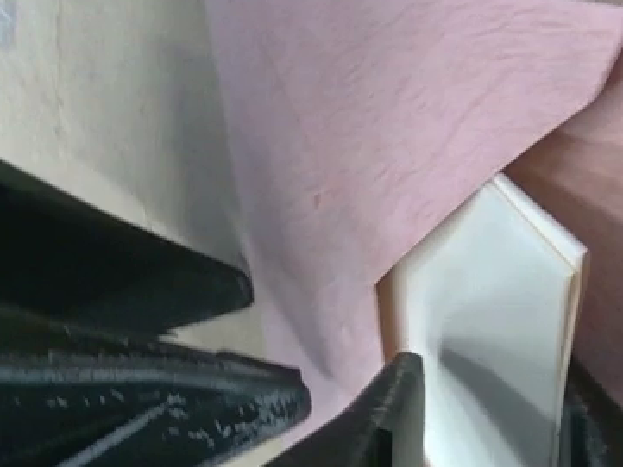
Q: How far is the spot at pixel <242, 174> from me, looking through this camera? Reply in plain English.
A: I'd say 0.196 m.
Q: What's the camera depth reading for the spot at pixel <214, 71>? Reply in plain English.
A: The spot at pixel <214, 71> sits about 0.189 m away.
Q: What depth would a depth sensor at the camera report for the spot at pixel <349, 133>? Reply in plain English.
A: Somewhere near 0.156 m.
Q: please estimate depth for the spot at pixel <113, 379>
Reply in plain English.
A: 0.148 m from the camera.
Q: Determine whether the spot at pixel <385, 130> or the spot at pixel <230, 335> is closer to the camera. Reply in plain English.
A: The spot at pixel <385, 130> is the nearer one.
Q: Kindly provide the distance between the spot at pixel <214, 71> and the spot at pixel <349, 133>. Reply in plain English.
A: The distance is about 0.048 m.
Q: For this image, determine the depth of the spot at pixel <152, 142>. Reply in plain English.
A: It's roughly 0.222 m from the lens.
